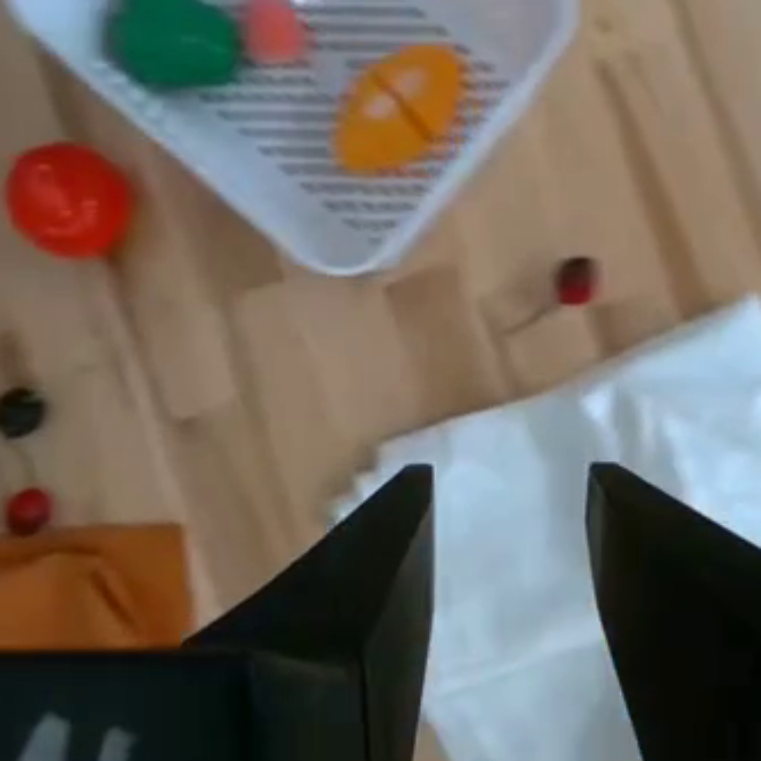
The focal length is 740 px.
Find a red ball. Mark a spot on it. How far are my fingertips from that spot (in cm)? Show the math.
Where the fingertips would meet: pixel (523, 492), depth ~ 10.9 cm
Red ball: pixel (67, 193), depth ~ 33.9 cm
Ahead = object depth - fingertip depth = 33.9 - 10.9 = 23.0 cm
Right of the fingertips ~ -18.7 cm
Down from the fingertips ~ -9.8 cm
Total distance = sqrt(ahead**2 + right**2 + down**2) = sqrt(23.0**2 + (-18.7)**2 + (-9.8)**2) = 31.2 cm
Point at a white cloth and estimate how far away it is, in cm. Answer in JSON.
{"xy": [693, 412], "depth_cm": 34.6}
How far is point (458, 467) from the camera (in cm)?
35.6
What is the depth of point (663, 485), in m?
0.325
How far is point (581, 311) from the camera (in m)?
0.364
